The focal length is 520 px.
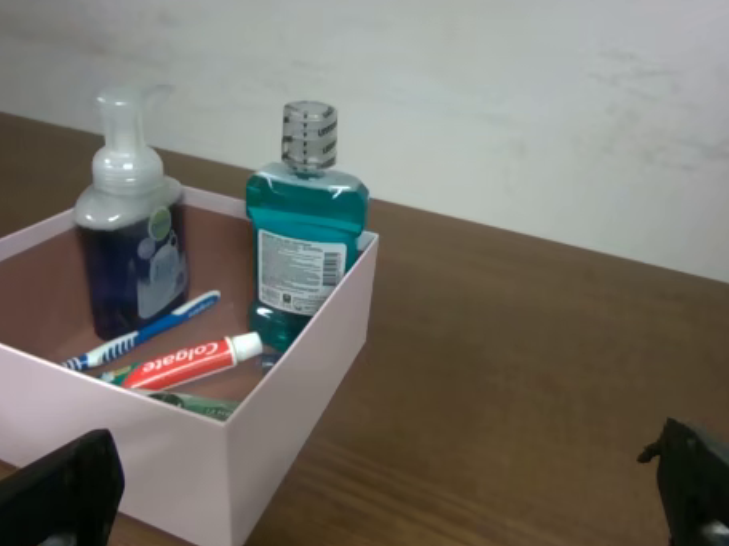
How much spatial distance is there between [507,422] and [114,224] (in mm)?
284

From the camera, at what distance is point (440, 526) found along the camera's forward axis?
271 mm

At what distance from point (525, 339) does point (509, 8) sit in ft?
1.079

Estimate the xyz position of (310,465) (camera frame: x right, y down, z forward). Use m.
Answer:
(-0.030, 0.110, 0.297)

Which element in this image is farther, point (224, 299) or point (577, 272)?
point (577, 272)

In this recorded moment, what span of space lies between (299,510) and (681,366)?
1.071 feet

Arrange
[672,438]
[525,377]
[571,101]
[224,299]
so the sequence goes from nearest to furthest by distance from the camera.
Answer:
1. [672,438]
2. [525,377]
3. [224,299]
4. [571,101]

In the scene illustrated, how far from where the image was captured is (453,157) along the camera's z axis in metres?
0.596

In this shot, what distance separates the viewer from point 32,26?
721 mm

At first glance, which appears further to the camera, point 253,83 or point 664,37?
point 253,83

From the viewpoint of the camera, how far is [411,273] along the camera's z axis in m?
0.499

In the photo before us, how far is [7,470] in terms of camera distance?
276mm

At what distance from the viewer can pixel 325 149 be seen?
307 millimetres

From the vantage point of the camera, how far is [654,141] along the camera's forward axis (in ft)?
1.693

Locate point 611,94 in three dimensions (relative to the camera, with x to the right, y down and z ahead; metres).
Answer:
(0.247, -0.178, 0.511)

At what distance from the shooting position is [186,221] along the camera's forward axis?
0.389 m

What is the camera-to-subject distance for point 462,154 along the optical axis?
59.1 cm

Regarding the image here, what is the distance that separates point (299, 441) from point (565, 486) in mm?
157

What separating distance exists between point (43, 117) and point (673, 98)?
84.7 cm

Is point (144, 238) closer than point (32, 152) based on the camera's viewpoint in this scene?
Yes

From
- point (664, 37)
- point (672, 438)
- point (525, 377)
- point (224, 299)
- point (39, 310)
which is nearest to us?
point (672, 438)

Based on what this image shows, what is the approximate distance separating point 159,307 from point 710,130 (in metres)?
0.526

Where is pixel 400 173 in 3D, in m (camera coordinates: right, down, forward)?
(0.044, -0.121, 0.629)
